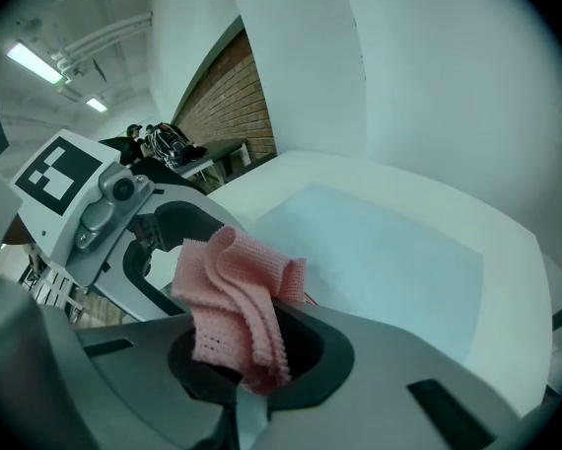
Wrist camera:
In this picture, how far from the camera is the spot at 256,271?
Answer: Depth: 101 millimeters.
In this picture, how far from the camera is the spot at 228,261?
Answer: Depth: 94 millimeters.
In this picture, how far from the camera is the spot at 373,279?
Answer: Depth: 163 millimeters.
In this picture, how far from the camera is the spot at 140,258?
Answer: Depth: 94 millimeters.
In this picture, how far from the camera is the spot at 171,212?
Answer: Depth: 118 millimeters.
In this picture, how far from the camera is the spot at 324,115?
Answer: Depth: 381 millimeters.
